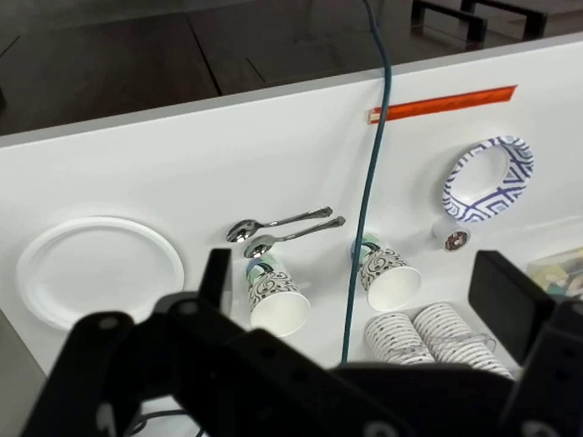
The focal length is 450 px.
What's the distance from my viewpoint to the spot at pixel 25,277? Write numbers in words. Answer: Fifty-nine centimetres.
Work out how far the spot at pixel 395,90 is from the plate located at 100,274. Write numbers in words. Answer: Forty-nine centimetres.
Okay, the counter located at 269,164 versus the spot at pixel 441,306: which one's closer to the camera? Answer: The counter located at 269,164.
Let me know the depth of the plate located at 100,274. Write numbers in words. Answer: Sixty-three centimetres.
please estimate depth for the spot at pixel 409,107
Write numbers in words. Answer: Sixty-two centimetres.
